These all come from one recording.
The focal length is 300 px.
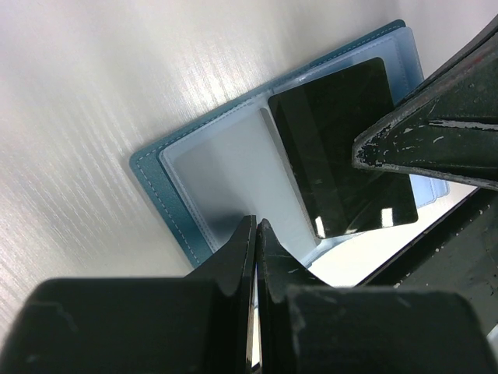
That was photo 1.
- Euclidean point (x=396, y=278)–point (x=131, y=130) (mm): 200
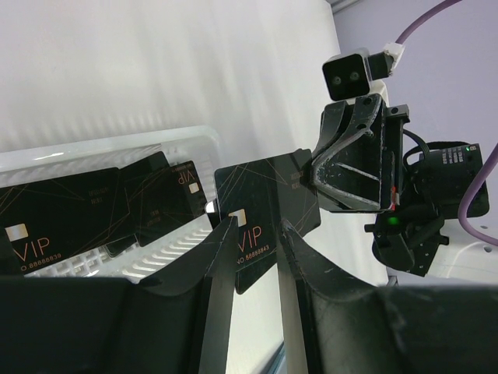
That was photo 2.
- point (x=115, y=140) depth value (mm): 201
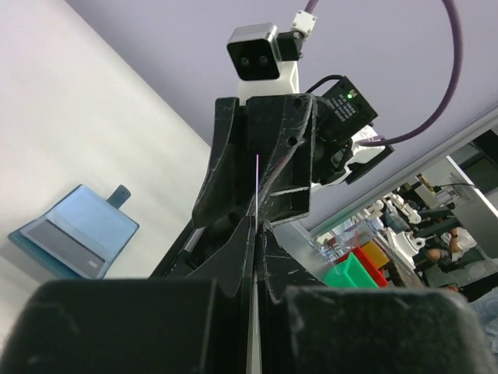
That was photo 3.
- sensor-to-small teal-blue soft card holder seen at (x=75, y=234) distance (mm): 379
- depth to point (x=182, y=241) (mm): 516
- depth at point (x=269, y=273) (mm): 81
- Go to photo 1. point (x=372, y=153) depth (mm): 141
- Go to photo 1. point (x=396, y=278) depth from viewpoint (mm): 218
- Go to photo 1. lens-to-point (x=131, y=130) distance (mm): 129
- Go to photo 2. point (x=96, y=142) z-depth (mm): 191
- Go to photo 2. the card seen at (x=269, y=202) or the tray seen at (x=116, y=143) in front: card
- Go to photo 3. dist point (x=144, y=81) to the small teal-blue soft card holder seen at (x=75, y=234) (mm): 529
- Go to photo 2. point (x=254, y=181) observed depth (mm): 168
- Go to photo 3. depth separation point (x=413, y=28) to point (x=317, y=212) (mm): 247
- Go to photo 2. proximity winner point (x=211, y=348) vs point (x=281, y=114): point (x=211, y=348)
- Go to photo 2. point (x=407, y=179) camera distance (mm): 303
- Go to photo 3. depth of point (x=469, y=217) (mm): 916
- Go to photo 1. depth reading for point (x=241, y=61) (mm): 144
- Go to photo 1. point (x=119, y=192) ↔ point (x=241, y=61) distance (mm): 82
